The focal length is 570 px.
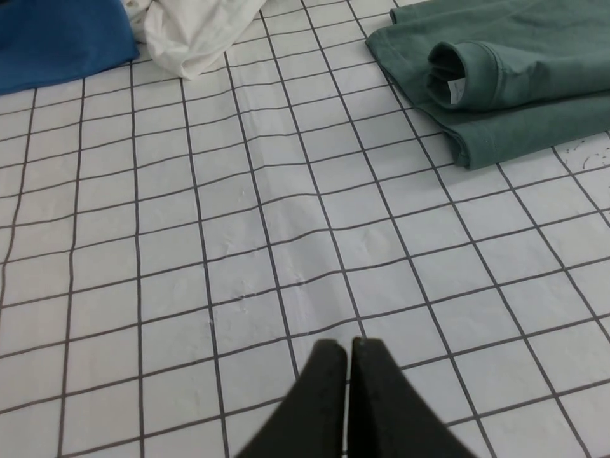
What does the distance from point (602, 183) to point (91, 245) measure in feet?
1.289

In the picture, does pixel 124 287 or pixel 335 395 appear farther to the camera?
pixel 124 287

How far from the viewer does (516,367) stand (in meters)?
0.346

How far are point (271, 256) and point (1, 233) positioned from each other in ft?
0.696

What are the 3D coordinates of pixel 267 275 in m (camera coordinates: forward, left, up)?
(0.408, 0.027, -0.033)

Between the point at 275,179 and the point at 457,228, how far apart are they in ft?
0.495

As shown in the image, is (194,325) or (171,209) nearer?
(194,325)

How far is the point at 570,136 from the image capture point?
0.459m

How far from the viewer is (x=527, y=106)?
0.459 meters

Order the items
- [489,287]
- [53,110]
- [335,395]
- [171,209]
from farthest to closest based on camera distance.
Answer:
[53,110], [171,209], [489,287], [335,395]

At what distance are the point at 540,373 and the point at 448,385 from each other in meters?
0.057

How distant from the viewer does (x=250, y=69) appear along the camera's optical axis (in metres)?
0.569

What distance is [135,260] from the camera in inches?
16.84

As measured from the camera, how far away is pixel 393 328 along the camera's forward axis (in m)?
0.371

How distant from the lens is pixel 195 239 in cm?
43.5

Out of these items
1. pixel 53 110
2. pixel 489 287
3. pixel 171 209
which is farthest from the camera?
pixel 53 110

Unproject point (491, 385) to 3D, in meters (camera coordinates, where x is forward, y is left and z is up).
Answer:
(0.340, -0.112, -0.095)

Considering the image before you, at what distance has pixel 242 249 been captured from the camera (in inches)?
16.76

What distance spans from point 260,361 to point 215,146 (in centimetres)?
21.1

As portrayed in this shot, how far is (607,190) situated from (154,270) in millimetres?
345

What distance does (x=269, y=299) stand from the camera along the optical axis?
395mm

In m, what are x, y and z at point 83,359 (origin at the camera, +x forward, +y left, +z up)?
(0.380, 0.142, -0.084)
